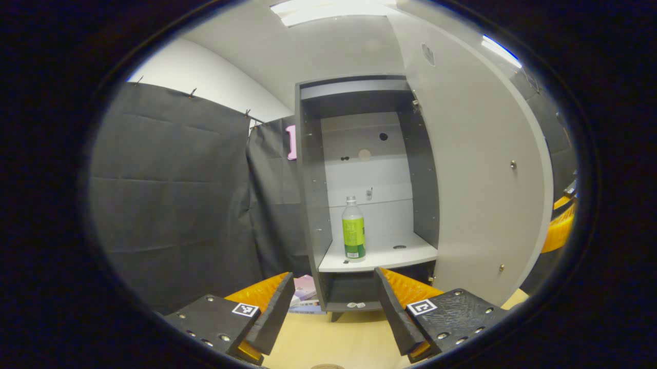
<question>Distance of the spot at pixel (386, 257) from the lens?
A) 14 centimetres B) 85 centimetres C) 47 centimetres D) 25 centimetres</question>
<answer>C) 47 centimetres</answer>
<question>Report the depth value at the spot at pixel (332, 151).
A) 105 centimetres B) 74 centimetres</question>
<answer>B) 74 centimetres</answer>
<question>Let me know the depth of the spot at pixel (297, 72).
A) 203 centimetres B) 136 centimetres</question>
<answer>A) 203 centimetres</answer>
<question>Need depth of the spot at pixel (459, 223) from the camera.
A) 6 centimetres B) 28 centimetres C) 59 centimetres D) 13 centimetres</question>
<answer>B) 28 centimetres</answer>
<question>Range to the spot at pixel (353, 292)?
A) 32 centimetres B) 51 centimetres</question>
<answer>B) 51 centimetres</answer>
